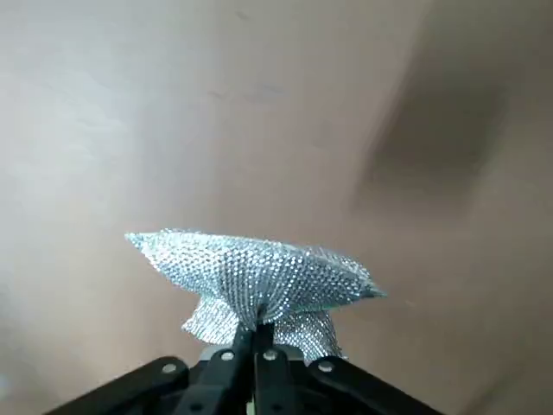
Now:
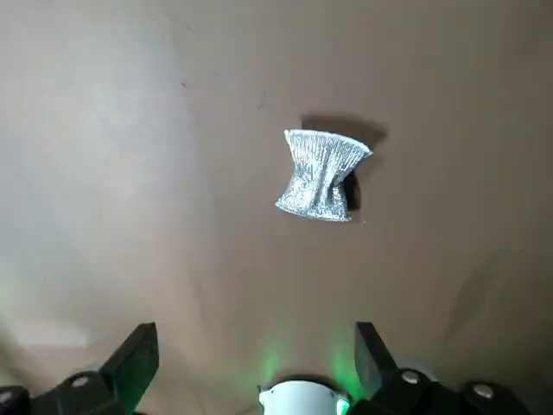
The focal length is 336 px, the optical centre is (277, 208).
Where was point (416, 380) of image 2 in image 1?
on the gripper
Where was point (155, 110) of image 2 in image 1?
[151, 116]
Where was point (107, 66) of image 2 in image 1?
[86, 38]
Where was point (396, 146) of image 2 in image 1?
[477, 218]
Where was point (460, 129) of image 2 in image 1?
out of view
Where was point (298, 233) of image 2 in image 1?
hidden
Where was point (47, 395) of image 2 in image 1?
on the gripper
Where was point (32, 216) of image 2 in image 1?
out of view
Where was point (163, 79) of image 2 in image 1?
[172, 74]
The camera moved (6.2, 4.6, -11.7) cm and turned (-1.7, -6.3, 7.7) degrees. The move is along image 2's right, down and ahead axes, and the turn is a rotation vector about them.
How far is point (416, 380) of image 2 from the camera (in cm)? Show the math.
Same point in image 1: it moves with the camera, so can't triangulate
Depth ~ 9.3 cm
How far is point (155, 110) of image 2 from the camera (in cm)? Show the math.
Same point in image 1: (151, 116)
Lens distortion: small
With the camera's turn undone = (151, 116) rotated by (1.7, 6.3, -7.7) degrees = (179, 124)
Parallax in x = 179 - 155 = 24 px
Pixels from centre = 179 - 277 = -98 px
Depth = (focal length * move right - pixels from centre * move ahead) / parallax = (336 * 6.2 - (-98) * (-11.7)) / 24 = (2083.2 - 1146.6) / 24 = 936.6 / 24 = 39.0 cm
